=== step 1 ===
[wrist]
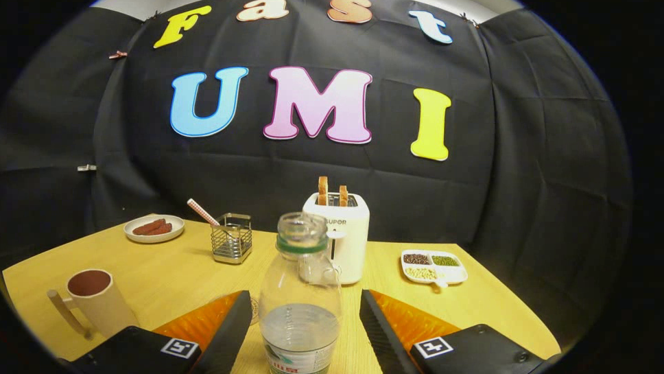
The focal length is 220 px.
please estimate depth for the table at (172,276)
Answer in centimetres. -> 32.4 centimetres
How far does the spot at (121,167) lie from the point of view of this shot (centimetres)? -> 69.3 centimetres
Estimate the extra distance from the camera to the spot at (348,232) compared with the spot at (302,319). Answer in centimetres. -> 26.1 centimetres
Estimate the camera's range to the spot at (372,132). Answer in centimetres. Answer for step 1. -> 71.3 centimetres
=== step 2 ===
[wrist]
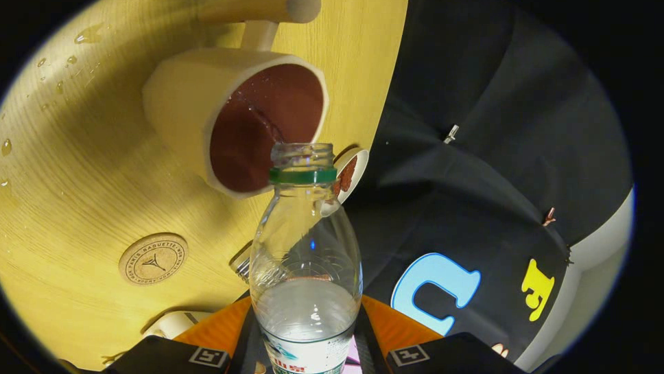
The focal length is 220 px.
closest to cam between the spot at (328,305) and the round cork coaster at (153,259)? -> the spot at (328,305)
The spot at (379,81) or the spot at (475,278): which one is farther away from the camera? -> the spot at (475,278)
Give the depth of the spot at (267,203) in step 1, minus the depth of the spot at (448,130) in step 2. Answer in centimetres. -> -15.7 centimetres
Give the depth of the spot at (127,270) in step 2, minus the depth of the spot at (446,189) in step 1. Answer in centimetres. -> -59.8 centimetres
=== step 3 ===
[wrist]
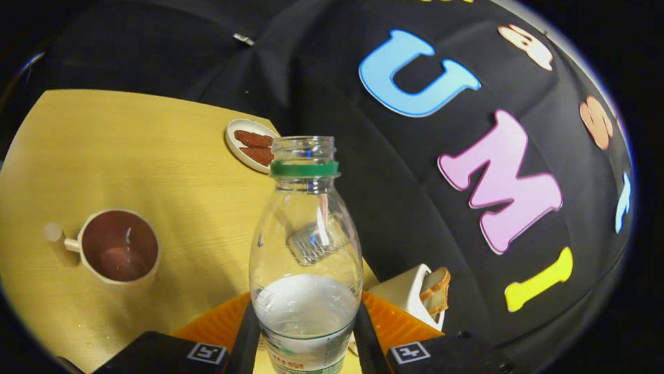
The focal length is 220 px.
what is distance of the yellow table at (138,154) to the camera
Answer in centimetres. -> 29.2 centimetres
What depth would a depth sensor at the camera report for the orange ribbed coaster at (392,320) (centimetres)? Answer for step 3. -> 9.3 centimetres
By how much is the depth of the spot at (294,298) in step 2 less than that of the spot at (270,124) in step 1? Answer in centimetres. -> 61.2 centimetres
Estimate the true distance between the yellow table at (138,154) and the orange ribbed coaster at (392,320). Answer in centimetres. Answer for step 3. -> 45.6 centimetres
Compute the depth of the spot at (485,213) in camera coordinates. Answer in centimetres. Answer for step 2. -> 80.0 centimetres
